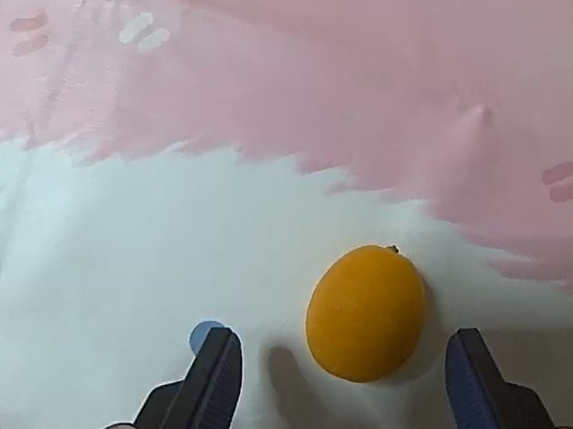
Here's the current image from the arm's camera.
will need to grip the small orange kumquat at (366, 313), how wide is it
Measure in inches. 1.2in
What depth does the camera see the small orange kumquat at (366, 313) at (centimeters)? 12.4cm
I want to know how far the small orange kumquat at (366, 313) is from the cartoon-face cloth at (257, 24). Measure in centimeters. 9.3cm
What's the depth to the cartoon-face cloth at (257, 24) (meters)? 0.151m
